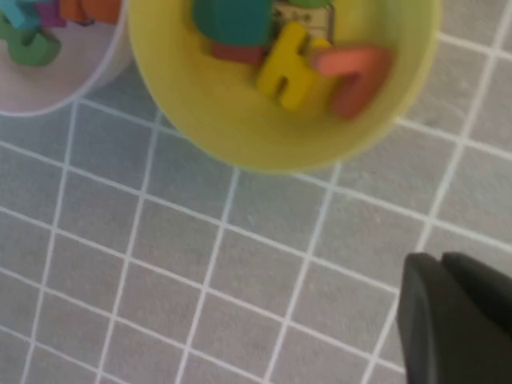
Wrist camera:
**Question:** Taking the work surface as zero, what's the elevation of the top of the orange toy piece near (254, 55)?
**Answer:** approx. 1.6 cm

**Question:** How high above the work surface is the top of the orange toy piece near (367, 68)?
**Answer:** approx. 2.6 cm

